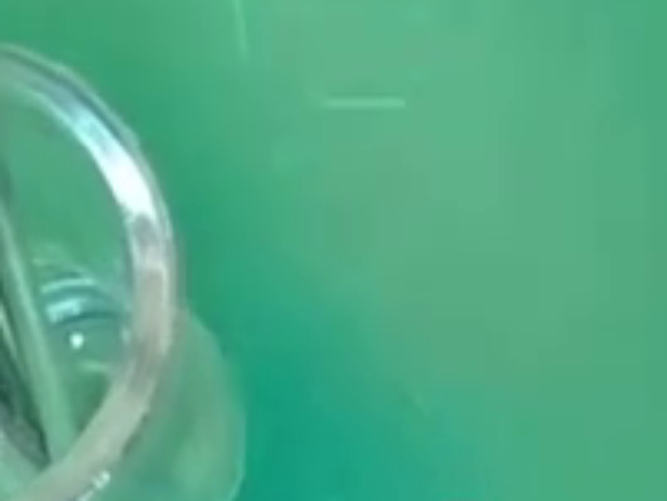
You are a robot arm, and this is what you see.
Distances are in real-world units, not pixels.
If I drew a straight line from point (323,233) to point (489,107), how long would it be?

My estimate is 4.2 centimetres.

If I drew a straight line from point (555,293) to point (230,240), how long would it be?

My estimate is 6.7 centimetres.

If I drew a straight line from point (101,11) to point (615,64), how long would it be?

My estimate is 10.6 centimetres.

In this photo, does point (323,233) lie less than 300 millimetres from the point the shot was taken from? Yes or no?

Yes.

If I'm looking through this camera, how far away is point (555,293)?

That's 23.6 centimetres.

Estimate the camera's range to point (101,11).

Estimated at 23.3 centimetres.

